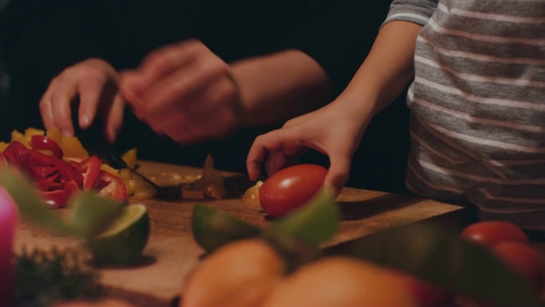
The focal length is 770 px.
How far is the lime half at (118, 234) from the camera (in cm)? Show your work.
Opposite edges: (96, 258), (147, 209)
True size: about 6.8 cm
Size in pixels = sqrt((147 - 96)^2 + (258 - 209)^2) = 71 px
Depth = focal length * true size / size in pixels = 770 * 6.8 / 71 = 73.7 cm
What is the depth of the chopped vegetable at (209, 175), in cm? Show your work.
Opposite edges: (209, 153), (209, 198)
True size: about 7.3 cm
Size in pixels = 198 - 153 = 45 px
Depth = focal length * true size / size in pixels = 770 * 7.3 / 45 = 124.9 cm
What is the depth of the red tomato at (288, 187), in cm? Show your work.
Opposite edges: (260, 204), (327, 169)
True size: about 10.4 cm
Size in pixels = sqrt((327 - 260)^2 + (204 - 169)^2) = 76 px
Depth = focal length * true size / size in pixels = 770 * 10.4 / 76 = 105.4 cm
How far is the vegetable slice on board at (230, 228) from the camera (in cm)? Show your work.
Opposite edges: (195, 206), (259, 235)
True size: about 6.2 cm
Size in pixels = sqrt((259 - 195)^2 + (235 - 206)^2) = 70 px
Depth = focal length * true size / size in pixels = 770 * 6.2 / 70 = 68.2 cm
